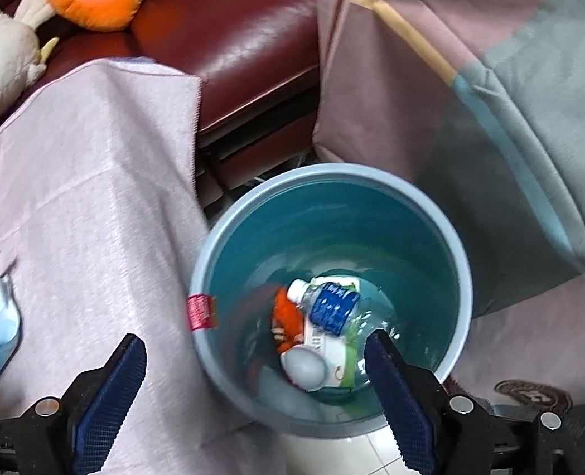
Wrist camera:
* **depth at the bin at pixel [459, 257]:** 257mm
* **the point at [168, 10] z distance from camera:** 556mm
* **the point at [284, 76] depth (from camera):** 496mm
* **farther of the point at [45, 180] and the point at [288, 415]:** the point at [45, 180]
